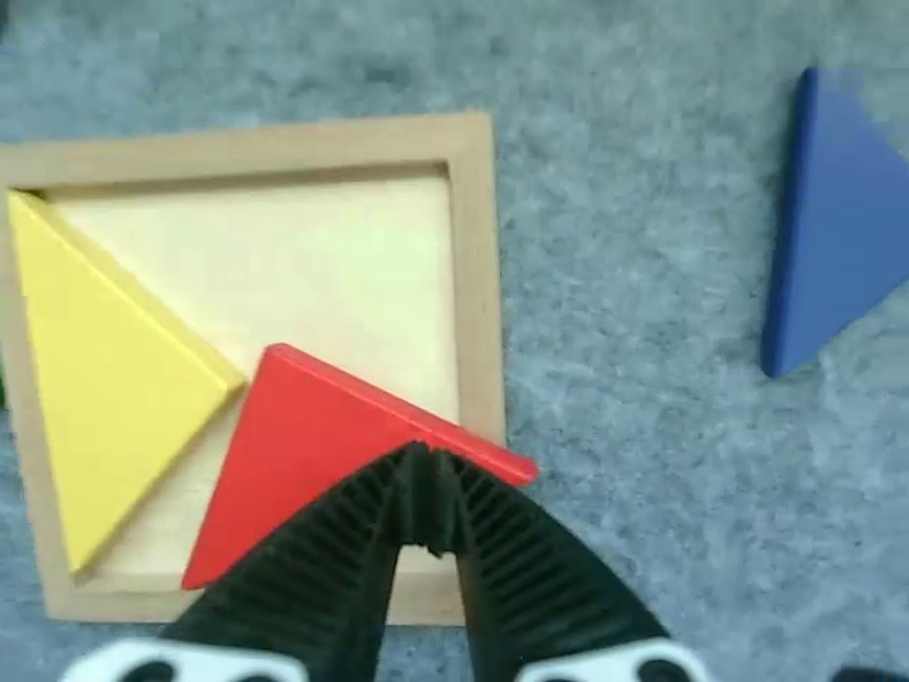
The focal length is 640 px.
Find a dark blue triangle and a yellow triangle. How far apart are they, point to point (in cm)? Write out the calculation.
Dark blue triangle: pixel (841, 256), depth ≈ 13.3 cm
Yellow triangle: pixel (131, 384), depth ≈ 15.0 cm
Gap in the image plane ≈ 15.8 cm
Depth gap = 15.0 − 13.3 = 1.7 cm
Total distance = √(gap in the image plane² + depth gap²) = √(15.8² + 1.7²) = 15.9 cm
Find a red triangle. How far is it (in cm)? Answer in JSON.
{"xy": [314, 425], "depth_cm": 14.7}
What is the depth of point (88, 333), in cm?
14.9
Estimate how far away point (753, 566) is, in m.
0.155
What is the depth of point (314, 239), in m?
0.149
